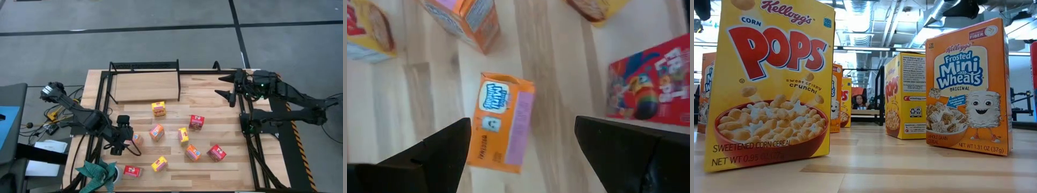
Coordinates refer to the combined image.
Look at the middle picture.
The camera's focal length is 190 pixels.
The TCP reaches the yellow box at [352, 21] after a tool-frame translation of 7.0in left, 2.3in up and 4.8in forward.
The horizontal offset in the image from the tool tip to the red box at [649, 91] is 5.1in right.
